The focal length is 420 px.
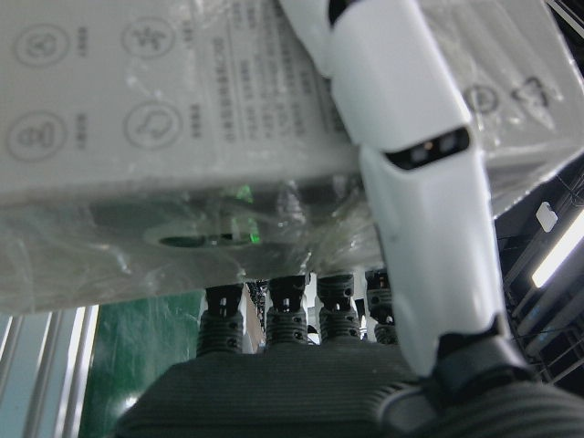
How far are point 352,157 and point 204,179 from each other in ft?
0.11

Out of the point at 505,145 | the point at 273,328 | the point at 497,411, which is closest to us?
the point at 497,411

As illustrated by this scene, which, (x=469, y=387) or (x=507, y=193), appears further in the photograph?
(x=507, y=193)

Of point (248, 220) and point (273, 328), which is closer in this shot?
point (248, 220)

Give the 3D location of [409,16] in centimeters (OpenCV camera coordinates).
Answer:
(2.4, -4.3, 8.8)

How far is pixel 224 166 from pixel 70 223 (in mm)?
40

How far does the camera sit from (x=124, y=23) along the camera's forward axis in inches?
4.00

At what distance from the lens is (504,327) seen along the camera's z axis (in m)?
0.09

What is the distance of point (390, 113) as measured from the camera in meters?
0.08

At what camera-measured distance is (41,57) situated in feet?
0.32

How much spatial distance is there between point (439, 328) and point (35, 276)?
0.12 metres

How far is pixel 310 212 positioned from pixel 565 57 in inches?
3.00

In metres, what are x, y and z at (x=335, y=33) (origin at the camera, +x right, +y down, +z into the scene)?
(0.009, -0.039, 0.088)

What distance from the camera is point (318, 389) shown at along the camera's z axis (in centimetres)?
10.3

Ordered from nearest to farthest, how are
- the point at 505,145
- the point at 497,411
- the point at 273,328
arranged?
1. the point at 497,411
2. the point at 505,145
3. the point at 273,328

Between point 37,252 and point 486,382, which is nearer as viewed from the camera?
point 486,382

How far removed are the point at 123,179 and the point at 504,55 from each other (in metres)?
0.10

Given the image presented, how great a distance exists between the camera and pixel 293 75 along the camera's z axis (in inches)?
3.87

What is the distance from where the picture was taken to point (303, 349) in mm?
122

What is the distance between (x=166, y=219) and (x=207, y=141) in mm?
24

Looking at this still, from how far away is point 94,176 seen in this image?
89mm

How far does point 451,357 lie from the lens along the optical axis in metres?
0.09

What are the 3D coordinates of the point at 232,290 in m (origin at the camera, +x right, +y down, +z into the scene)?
(-0.027, 0.030, 0.184)
